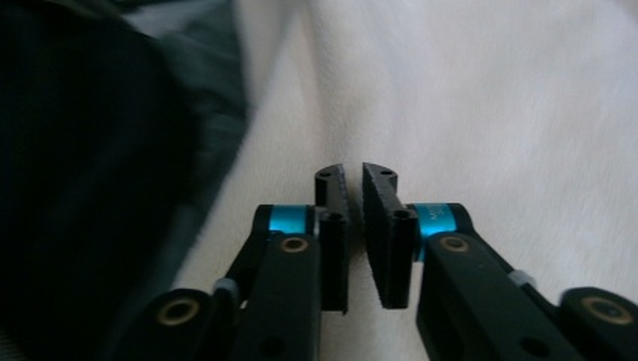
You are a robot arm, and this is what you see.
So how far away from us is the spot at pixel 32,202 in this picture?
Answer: 0.181 m
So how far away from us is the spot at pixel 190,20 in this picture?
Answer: 0.327 m
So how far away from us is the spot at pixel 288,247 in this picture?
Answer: 0.072 m
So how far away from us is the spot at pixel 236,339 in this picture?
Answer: 0.048 m
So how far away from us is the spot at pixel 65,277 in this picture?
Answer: 0.190 m
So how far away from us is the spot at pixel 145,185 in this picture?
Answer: 0.213 m
